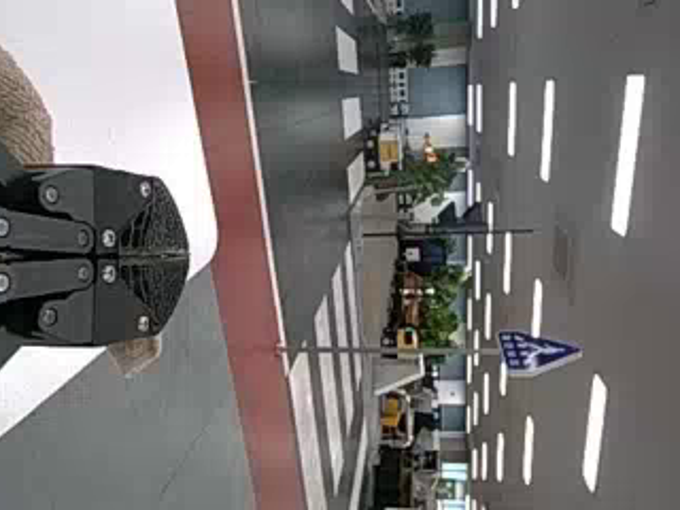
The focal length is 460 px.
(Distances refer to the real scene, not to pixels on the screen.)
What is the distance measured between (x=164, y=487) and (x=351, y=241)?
4963 mm

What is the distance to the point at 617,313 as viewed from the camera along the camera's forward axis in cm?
394.9

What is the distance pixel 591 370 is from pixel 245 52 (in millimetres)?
4342

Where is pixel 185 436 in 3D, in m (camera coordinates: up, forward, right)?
(-0.796, 2.023, -0.675)

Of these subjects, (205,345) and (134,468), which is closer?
(134,468)

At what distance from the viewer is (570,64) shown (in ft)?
16.249

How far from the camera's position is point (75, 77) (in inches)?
13.62

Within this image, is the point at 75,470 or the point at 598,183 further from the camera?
the point at 598,183

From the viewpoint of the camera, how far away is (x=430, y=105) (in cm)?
1383.7

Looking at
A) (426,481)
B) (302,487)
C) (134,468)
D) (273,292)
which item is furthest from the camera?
(426,481)

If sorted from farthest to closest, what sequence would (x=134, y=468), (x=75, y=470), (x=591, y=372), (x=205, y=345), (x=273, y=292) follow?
(x=591, y=372) → (x=273, y=292) → (x=205, y=345) → (x=134, y=468) → (x=75, y=470)

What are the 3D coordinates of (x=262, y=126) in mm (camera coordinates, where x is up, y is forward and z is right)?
(878, 3146, -528)

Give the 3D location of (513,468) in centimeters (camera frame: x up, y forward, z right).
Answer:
(-386.1, 827.1, 313.1)

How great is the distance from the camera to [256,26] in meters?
3.081

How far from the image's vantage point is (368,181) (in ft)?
27.576

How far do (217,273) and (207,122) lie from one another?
77.1cm

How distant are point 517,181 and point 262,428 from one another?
6.400 metres

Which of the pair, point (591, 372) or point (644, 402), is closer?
point (644, 402)

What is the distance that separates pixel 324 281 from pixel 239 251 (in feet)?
7.206

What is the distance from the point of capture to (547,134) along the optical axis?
18.908 feet

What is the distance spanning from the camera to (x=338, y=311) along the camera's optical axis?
5509 mm

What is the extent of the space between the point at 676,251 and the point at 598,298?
1.492m

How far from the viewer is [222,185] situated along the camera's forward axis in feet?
8.208
